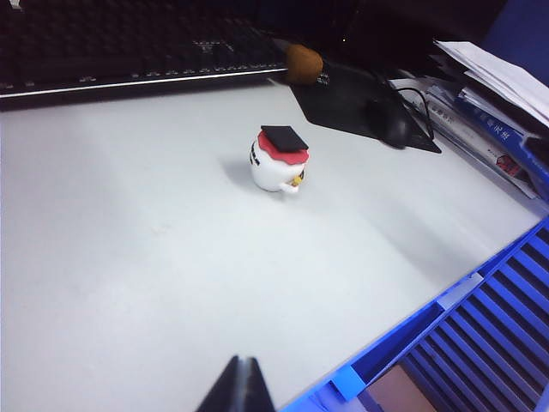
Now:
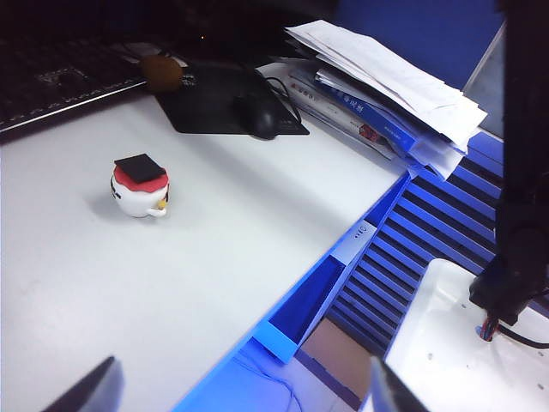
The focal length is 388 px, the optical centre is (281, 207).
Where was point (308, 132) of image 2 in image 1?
[440, 151]
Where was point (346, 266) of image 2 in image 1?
[442, 313]
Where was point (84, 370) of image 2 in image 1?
[202, 328]
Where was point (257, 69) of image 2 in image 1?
[390, 80]
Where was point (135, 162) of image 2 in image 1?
[280, 132]
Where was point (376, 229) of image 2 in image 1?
[481, 280]
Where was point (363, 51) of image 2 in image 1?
[515, 77]
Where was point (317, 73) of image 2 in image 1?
[463, 90]
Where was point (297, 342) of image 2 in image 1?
[366, 382]
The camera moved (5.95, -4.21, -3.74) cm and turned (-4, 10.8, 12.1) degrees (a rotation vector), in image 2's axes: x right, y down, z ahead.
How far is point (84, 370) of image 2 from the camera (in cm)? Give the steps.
In image 1: (202, 328)
Lens distortion: small
Without the rotation = (202, 328) rotated by (4, -10.8, -12.1) degrees = (151, 326)
Parallax in x = 151 - 84 = 67 px
Pixels from centre = 151 - 281 = -130 px
Depth = (focal length * move right - pixels from centre * move ahead) / parallax = (388 * 5.95 - (-130) * (-3.74)) / 67 = (2308.6 - 486.2) / 67 = 1822.4 / 67 = 27.2 cm
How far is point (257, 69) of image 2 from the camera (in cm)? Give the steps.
In image 1: (390, 80)
Lens distortion: small
Without the rotation = (390, 80) rotated by (4, -10.8, -12.1) degrees = (285, 41)
Parallax in x = 285 - 257 = 28 px
Pixels from centre = 285 - 281 = 4 px
Depth = (focal length * move right - pixels from centre * move ahead) / parallax = (388 * 5.95 - 4 * (-3.74)) / 28 = (2308.6 - (-14.96)) / 28 = 2323.56 / 28 = 83.0 cm
